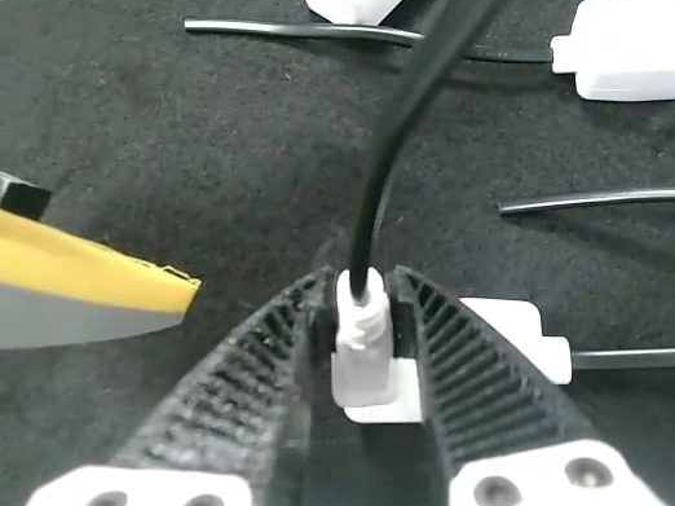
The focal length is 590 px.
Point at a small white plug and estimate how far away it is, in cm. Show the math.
Location: (360, 361)
Edge pixels: (336, 338), (391, 336)
Apparent size = sqrt((391 - 336)^2 + (338 - 336)^2) = 55 px
Actual size ≈ 1.2 cm
Depth = focal length * actual size / apparent size = 590 * 1.2 / 55 = 12.9 cm
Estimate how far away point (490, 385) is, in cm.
9.5
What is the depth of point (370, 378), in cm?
12.7
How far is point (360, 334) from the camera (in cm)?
12.0
